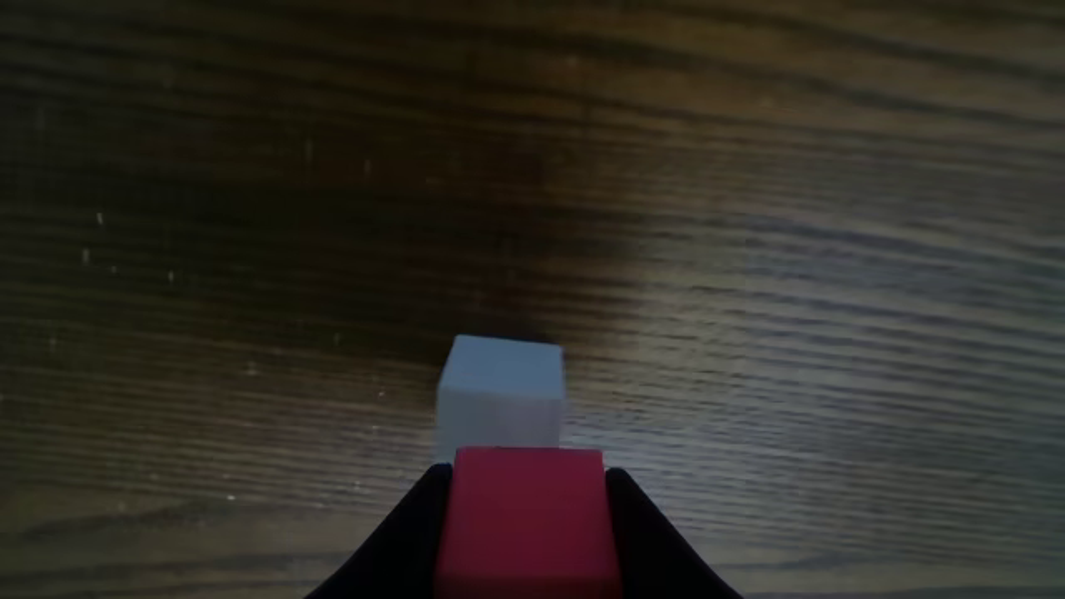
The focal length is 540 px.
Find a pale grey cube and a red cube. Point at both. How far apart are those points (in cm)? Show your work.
Pale grey cube: at (500, 390), depth ~ 11.0 cm
Red cube: at (526, 513), depth ~ 7.9 cm
Offset across the image ~ 1.4 cm
Depth offset = 11.0 - 7.9 = 3.1 cm
Straight-line distance = sqrt(offset across the image**2 + depth offset**2) = sqrt(1.4**2 + 3.1**2) = 3.4 cm
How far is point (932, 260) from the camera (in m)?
0.123
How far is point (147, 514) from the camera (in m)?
0.152
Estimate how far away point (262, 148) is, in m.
0.119
